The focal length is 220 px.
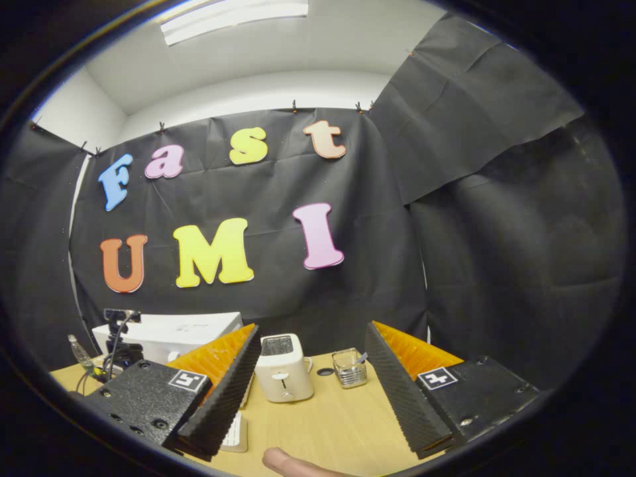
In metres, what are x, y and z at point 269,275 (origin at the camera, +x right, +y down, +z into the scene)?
(-0.191, 0.167, 0.829)

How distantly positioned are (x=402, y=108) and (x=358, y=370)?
1.157m

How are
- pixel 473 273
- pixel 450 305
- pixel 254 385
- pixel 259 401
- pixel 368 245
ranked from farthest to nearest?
pixel 368 245
pixel 450 305
pixel 473 273
pixel 254 385
pixel 259 401

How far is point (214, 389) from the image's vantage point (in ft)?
0.205

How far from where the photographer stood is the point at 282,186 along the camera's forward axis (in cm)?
92.7

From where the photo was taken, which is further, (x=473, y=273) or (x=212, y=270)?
(x=212, y=270)

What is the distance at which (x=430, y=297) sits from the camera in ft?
2.795

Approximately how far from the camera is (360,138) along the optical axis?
1.028m

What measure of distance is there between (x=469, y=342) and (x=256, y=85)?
2.067 meters

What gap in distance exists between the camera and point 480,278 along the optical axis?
1.841 feet

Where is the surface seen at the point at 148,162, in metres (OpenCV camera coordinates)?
(-0.901, -0.477, 0.811)

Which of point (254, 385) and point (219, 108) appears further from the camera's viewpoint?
point (219, 108)

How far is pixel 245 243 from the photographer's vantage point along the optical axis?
853 millimetres

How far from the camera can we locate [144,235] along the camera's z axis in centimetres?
74.7

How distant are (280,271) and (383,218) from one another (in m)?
0.535

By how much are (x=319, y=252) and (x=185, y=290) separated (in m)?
0.603

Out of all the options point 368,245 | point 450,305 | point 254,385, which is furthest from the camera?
point 368,245

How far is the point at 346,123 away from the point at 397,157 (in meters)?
0.394

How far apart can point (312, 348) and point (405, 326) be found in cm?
45.1

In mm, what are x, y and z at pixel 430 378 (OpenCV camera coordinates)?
(52, 70, 65)

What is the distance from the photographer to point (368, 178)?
99.0 cm

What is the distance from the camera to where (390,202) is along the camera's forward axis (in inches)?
38.22
